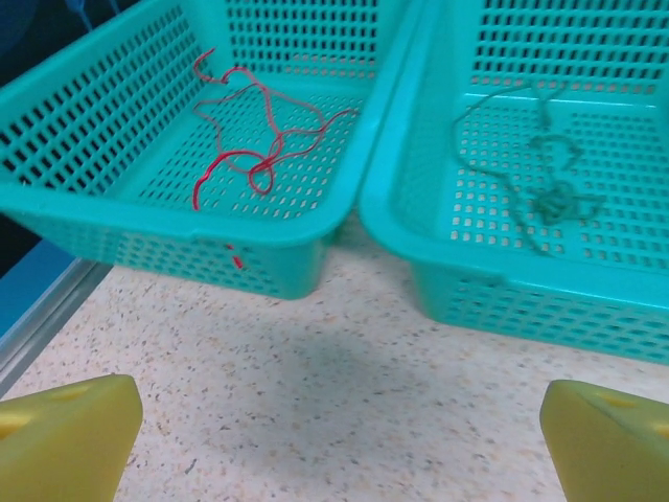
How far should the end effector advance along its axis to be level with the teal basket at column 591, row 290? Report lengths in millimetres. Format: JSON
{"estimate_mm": 55}

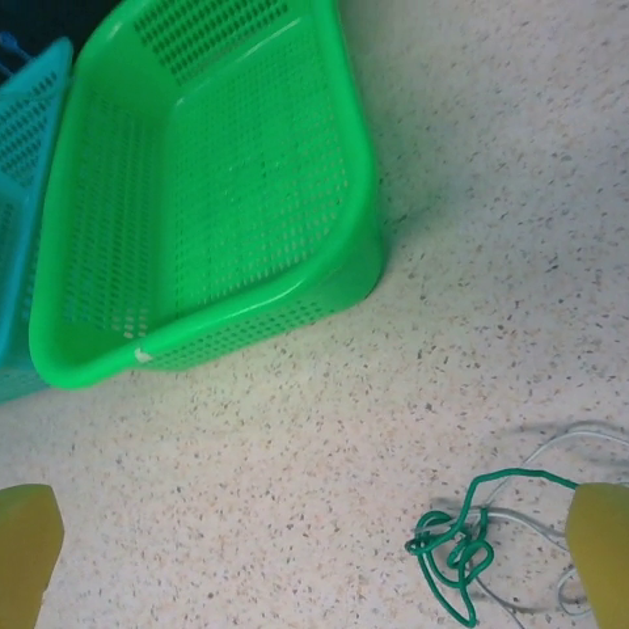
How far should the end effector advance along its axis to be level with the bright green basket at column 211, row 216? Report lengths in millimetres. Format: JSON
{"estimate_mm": 365}

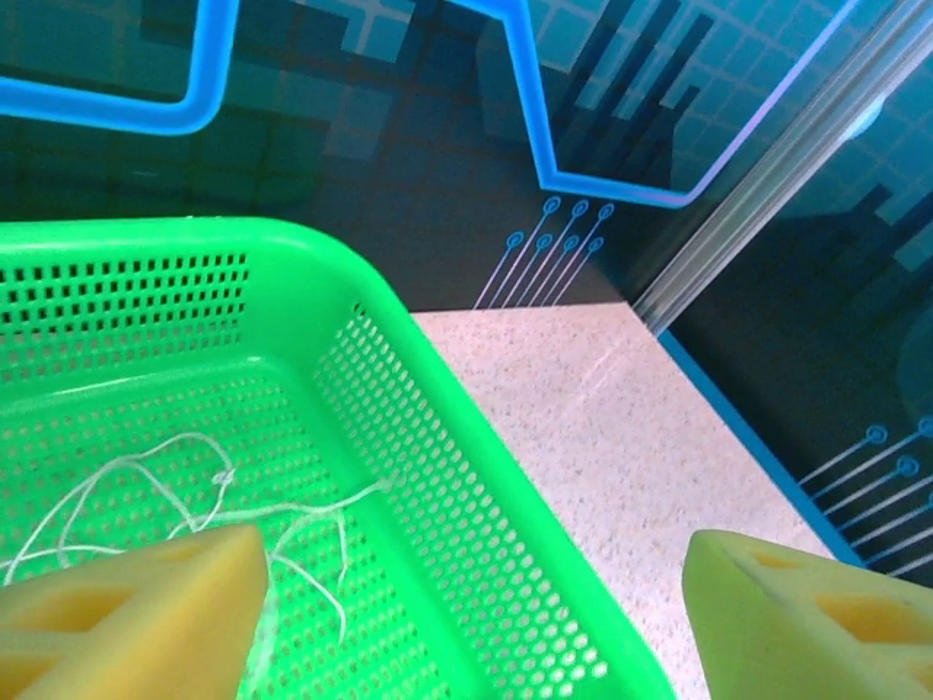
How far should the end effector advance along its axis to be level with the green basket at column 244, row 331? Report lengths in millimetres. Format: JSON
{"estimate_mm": 268}

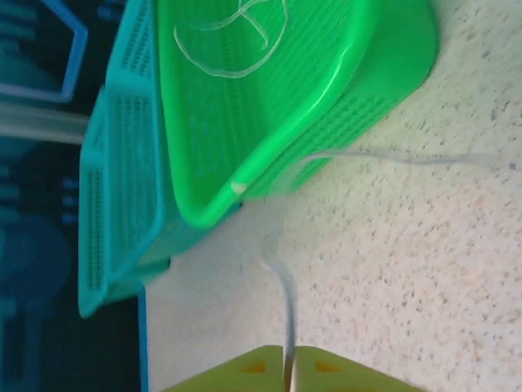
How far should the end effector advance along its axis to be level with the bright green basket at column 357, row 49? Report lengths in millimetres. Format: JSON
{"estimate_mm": 135}

